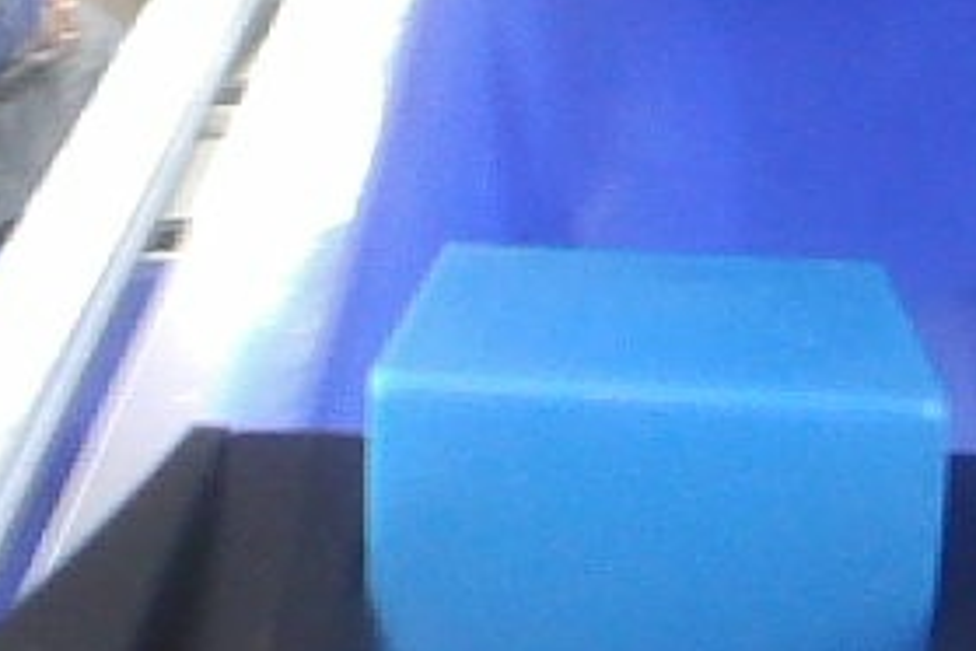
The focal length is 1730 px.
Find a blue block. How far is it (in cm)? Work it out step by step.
Position in the image: (659, 467)
Edges: (372, 568), (931, 593)
Apparent span = √((931 - 372)² + (593 - 568)²) = 560 px
Physical span ≈ 3.4 cm
Depth = focal length · physical span / apparent span = 1730 · 3.4 / 560 = 10.5 cm
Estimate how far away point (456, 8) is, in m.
0.538
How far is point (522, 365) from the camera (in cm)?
10.4
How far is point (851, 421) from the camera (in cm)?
10.1
